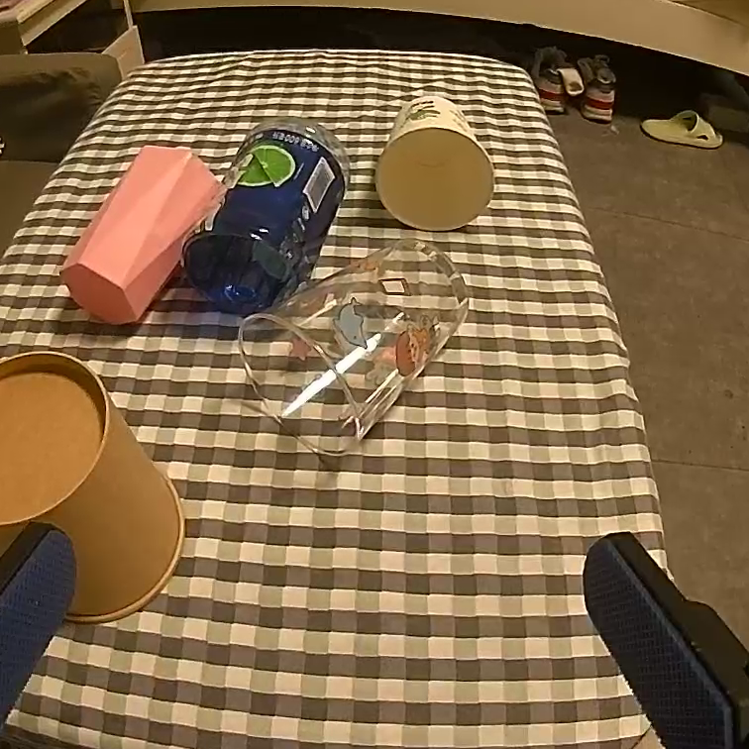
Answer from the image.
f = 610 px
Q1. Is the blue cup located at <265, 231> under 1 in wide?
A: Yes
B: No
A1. B

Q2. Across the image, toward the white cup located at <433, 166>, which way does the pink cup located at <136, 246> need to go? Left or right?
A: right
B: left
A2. A

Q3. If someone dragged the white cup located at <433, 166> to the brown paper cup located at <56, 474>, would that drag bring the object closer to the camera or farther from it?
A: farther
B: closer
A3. B

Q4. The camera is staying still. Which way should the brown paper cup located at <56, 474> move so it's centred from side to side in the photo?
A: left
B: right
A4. B

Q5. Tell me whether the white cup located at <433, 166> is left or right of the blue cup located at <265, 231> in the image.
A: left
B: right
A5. B

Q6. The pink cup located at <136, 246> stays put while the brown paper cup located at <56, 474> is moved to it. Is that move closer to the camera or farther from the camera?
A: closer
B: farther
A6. B

